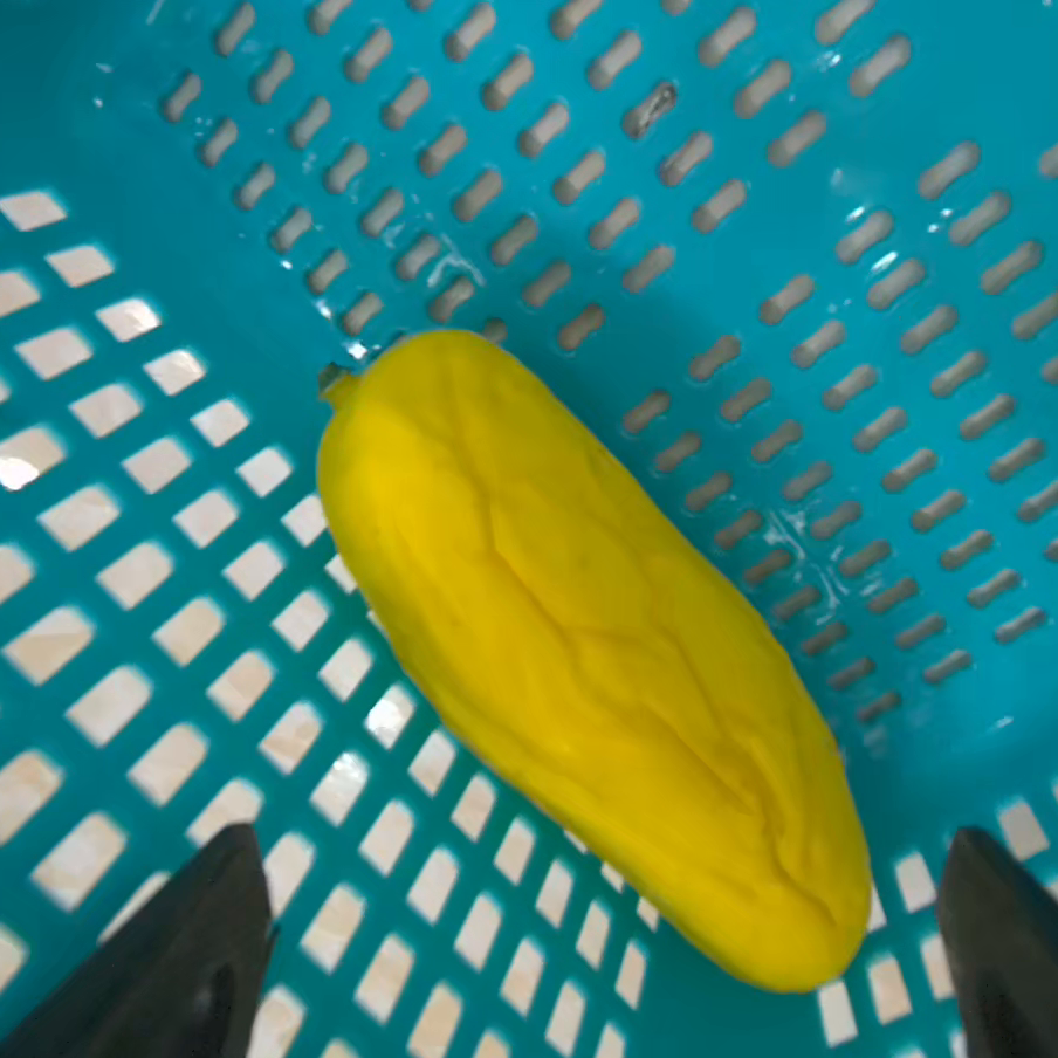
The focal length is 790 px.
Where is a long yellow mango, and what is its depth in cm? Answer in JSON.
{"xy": [584, 664], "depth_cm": 10.4}
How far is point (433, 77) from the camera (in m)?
0.126
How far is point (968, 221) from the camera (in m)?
0.122
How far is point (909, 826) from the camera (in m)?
0.150
